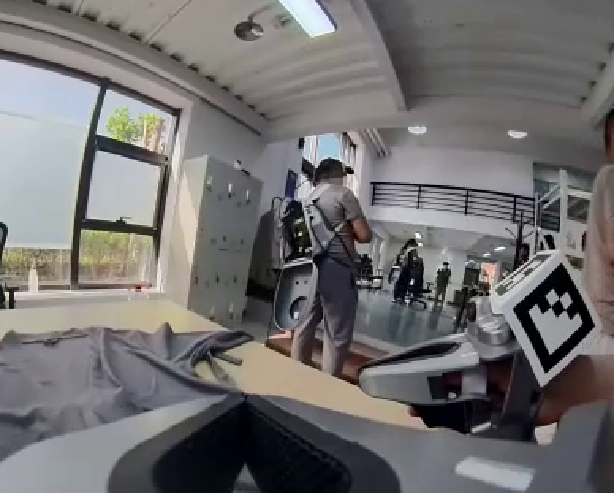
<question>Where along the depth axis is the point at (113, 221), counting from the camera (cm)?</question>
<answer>Roughly 193.2 centimeters.</answer>
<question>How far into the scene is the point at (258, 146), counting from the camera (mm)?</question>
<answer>3359 millimeters or so.</answer>
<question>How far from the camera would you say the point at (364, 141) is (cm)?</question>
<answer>Its depth is about 634.8 centimeters.</answer>
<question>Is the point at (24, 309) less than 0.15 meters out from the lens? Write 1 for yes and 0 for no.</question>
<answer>0</answer>
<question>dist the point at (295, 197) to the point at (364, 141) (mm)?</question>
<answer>approx 3264 millimeters</answer>
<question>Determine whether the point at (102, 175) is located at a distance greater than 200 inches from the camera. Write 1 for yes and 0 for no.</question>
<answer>0</answer>
